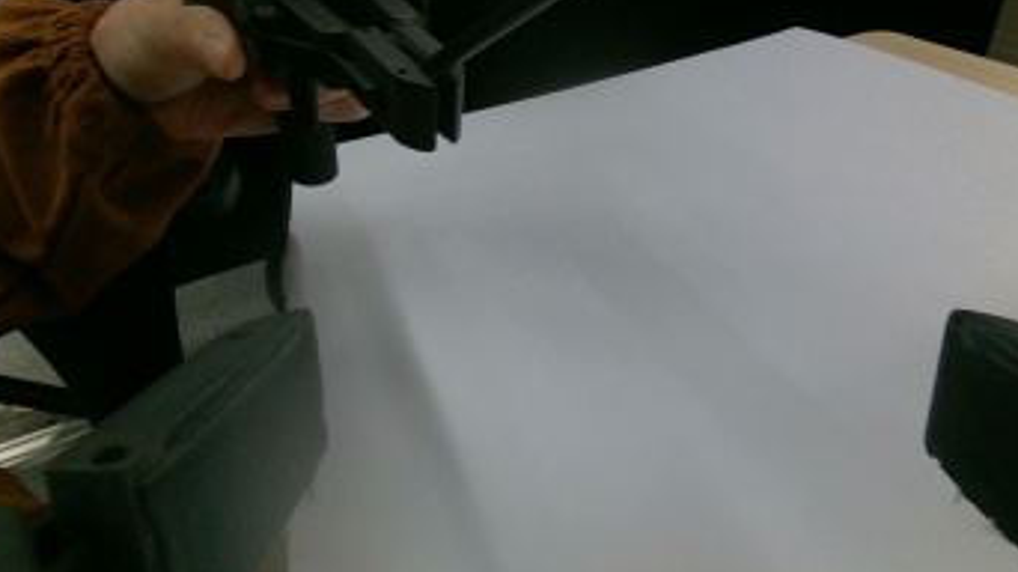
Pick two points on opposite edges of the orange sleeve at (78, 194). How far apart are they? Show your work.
True size ~ 14.0 cm
Endpoints: (78, 4), (78, 305)
Size in the image = 305 - 4 = 301 px
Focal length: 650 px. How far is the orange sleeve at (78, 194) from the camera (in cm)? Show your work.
Distance = focal length * true size / size in the image = 650 * 14.0 / 301 = 30.2 cm
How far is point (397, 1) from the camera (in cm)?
22.5
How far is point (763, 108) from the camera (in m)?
0.484
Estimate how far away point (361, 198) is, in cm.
45.5
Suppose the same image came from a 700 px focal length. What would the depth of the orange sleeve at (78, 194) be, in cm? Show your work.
Distance = focal length * true size / size in the image = 700 * 14.0 / 301 = 32.6 cm
